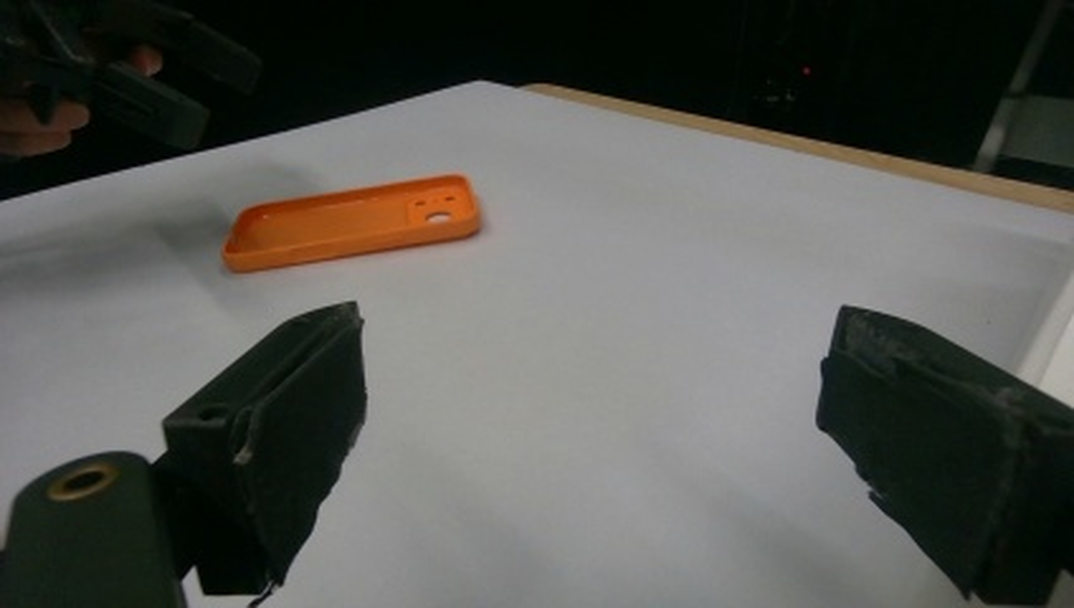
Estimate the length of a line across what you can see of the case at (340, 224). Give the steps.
Real size ≈ 15.7 cm
Endpoints: (225, 242), (478, 203)
Size in pixels = sqrt((478 - 225)^2 + (242 - 203)^2) = 256 px
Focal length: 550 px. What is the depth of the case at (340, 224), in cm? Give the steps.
Distance from the camera = focal length * real size / size in pixels = 550 * 15.7 / 256 = 33.7 cm
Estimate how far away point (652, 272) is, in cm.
29.8
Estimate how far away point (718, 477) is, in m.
0.189
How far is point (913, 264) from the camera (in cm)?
29.2
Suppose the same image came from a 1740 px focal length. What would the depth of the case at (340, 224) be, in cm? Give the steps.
Distance from the camera = focal length * real size / size in pixels = 1740 * 15.7 / 256 = 106.7 cm
